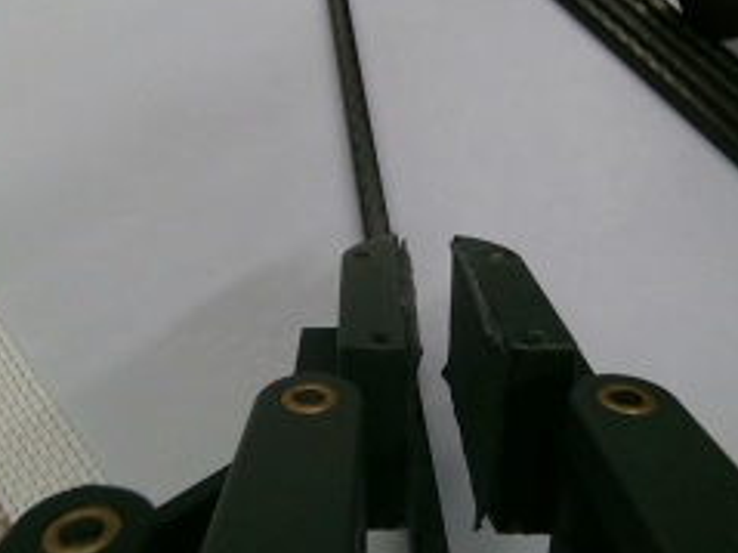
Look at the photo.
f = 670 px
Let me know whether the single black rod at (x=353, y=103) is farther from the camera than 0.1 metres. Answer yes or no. yes
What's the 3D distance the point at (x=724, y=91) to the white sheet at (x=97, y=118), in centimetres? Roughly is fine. 14 centimetres
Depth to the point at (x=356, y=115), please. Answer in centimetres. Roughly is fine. 14 centimetres
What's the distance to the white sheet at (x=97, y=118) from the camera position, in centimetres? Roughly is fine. 14 centimetres
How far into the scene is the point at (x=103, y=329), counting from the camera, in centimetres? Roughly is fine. 12 centimetres
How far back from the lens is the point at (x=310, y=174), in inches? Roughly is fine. 5 inches
